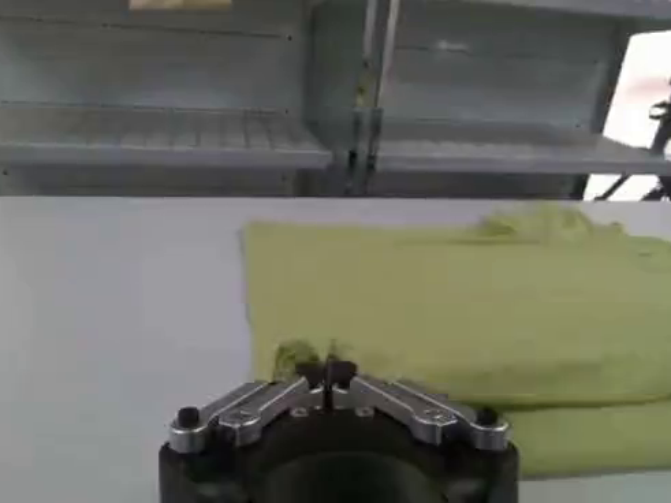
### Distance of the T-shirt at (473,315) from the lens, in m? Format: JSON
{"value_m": 0.370}

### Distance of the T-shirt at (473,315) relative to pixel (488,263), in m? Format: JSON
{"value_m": 0.104}

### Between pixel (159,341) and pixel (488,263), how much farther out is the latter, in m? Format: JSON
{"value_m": 0.160}

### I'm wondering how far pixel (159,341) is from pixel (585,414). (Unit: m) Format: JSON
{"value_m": 0.274}

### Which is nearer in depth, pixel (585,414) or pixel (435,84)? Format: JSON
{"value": "pixel (585,414)"}

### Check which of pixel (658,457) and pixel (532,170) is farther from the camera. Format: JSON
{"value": "pixel (532,170)"}

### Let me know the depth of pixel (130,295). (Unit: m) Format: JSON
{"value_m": 0.340}

